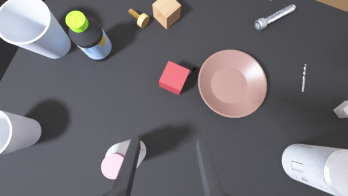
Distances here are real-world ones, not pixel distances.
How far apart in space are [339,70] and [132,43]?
482mm

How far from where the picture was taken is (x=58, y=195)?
35.1cm

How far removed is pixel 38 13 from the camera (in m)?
0.347

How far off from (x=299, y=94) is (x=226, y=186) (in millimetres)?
260

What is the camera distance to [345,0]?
1.358 metres

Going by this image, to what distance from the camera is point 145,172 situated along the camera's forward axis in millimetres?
365

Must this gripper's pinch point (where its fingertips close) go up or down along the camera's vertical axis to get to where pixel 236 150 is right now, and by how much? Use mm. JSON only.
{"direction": "down", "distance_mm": 78}

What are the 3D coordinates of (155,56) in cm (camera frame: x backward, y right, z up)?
(-40.6, -4.1, 9.4)

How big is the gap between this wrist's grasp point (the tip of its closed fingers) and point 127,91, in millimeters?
283

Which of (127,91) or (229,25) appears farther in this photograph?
(229,25)

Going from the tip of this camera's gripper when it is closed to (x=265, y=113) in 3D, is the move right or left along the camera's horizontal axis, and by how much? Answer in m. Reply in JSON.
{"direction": "right", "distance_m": 0.205}

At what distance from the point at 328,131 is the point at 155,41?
1.418ft

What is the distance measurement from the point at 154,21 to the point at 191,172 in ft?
1.125

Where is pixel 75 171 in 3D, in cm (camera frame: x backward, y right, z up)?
(-35.9, -19.6, -14.6)

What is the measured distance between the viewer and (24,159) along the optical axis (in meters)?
0.359

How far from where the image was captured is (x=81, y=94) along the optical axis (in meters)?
0.385

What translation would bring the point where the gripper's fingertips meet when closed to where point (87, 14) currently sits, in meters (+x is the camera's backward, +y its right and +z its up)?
(-0.287, -0.195, 0.224)

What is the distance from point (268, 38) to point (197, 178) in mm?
357

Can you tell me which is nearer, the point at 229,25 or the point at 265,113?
the point at 265,113

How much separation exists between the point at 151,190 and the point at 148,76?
0.234 m

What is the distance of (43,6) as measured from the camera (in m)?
0.322

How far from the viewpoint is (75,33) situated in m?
0.304

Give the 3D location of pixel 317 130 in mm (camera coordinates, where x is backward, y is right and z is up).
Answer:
(-396, 314, -72)

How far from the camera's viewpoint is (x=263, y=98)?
0.377 m
